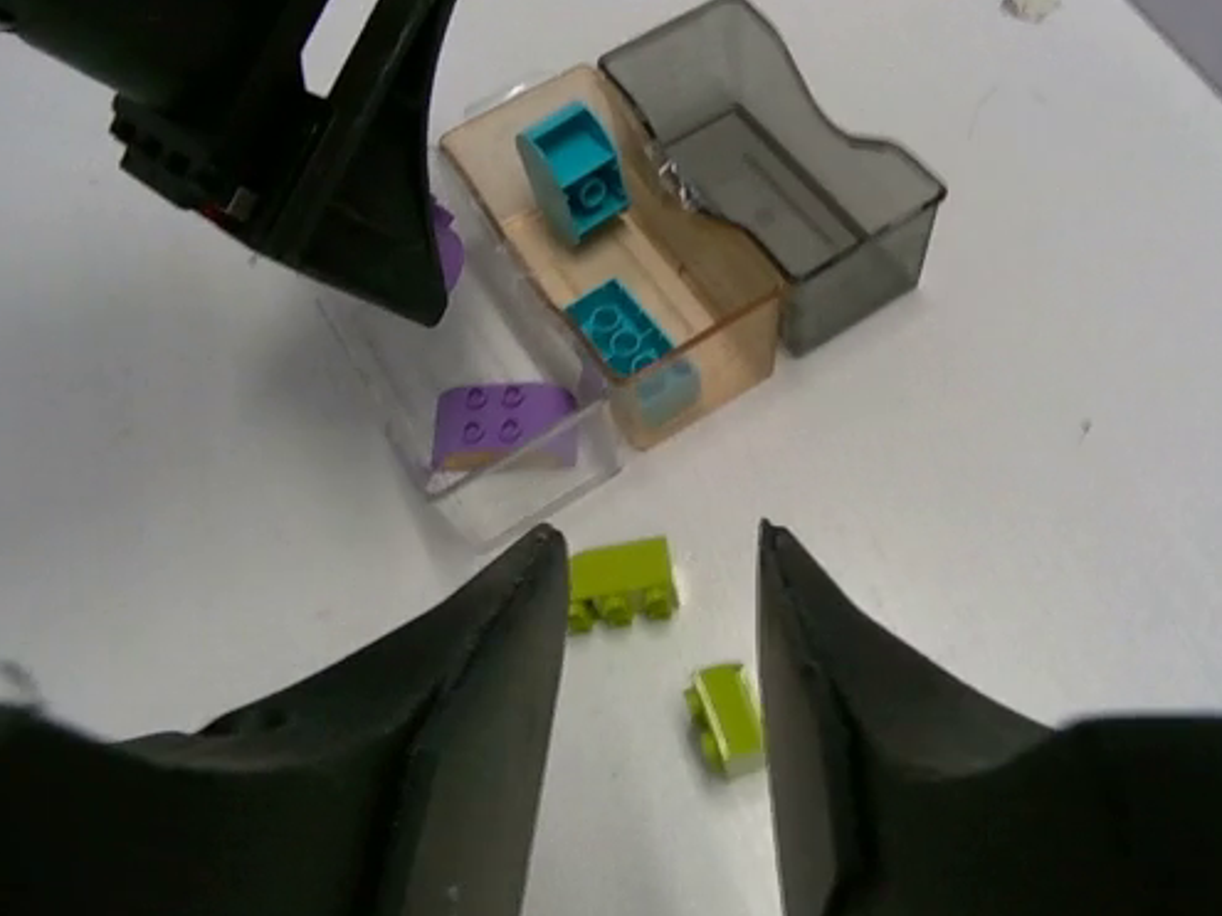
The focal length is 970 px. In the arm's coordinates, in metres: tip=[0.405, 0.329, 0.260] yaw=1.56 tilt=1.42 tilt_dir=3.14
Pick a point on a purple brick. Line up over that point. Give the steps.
Purple brick: at (485, 420)
Going straight down, the gripper lands at: (707, 817)
Offset right in the picture: about -0.096 m
Offset up in the picture: about 0.155 m
Picture right, in the arm's axes = (cos(yaw), sin(yaw)) = (cos(1.56), sin(1.56)) = (0.011, 1.000)
Picture up, in the arm's axes = (-sin(yaw), cos(yaw)) = (-1.000, 0.011)
Move = offset right * picture right + offset up * picture up = -0.096 * (0.011, 1.000) + 0.155 * (-1.000, 0.011) = (-0.156, -0.094) m
Target = tip + move = (0.405, 0.329) + (-0.156, -0.094) = (0.249, 0.235) m
Length of the move = sqrt((-0.156)^2 + (-0.094)^2) = 0.182 m
Lined up already (within 0.02 m)? 0.182 >= 0.02, so no
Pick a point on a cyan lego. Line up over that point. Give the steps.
Cyan lego: at (566, 154)
Going straight down, the gripper lands at: (707, 817)
Offset right in the picture: about -0.063 m
Offset up in the picture: about 0.268 m
Picture right, in the arm's axes = (cos(yaw), sin(yaw)) = (cos(1.56), sin(1.56)) = (0.011, 1.000)
Picture up, in the arm's axes = (-sin(yaw), cos(yaw)) = (-1.000, 0.011)
Move = offset right * picture right + offset up * picture up = -0.063 * (0.011, 1.000) + 0.268 * (-1.000, 0.011) = (-0.269, -0.060) m
Target = tip + move = (0.405, 0.329) + (-0.269, -0.060) = (0.136, 0.269) m
Length of the move = sqrt((-0.269)^2 + (-0.060)^2) = 0.276 m
Lined up already (within 0.02 m)? 0.276 >= 0.02, so no
